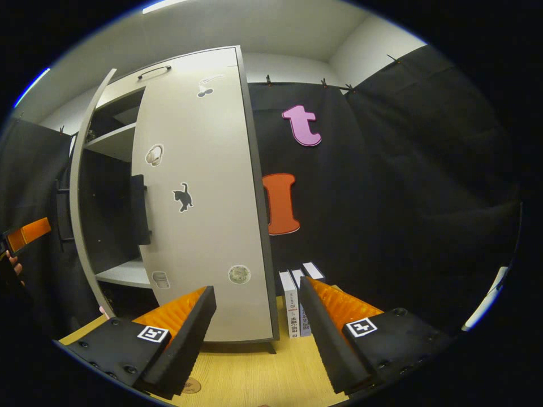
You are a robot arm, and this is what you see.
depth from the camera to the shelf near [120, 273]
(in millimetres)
Depth: 367 mm.

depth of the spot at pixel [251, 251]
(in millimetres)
Depth: 318 mm.

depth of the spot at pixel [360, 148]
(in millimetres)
Depth: 919 mm.

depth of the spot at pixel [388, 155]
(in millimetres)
Depth: 804 mm.

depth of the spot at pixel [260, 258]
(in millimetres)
Depth: 320 mm.

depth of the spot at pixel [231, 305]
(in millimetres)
Depth: 309 mm.

